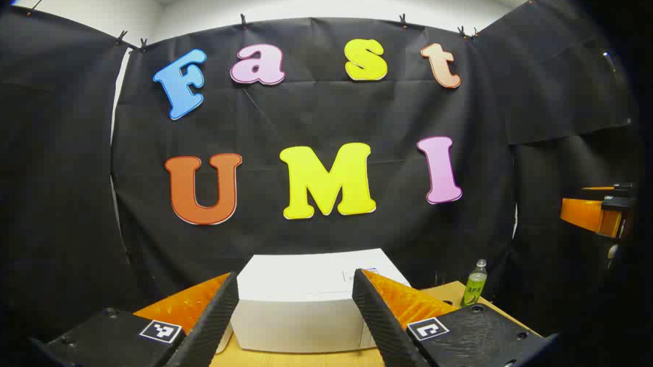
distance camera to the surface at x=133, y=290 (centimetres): 60.6
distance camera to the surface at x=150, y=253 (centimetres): 68.1
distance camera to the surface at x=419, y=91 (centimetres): 84.2
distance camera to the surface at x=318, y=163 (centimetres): 81.0
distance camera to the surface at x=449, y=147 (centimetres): 82.8
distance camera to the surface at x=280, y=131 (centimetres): 79.2
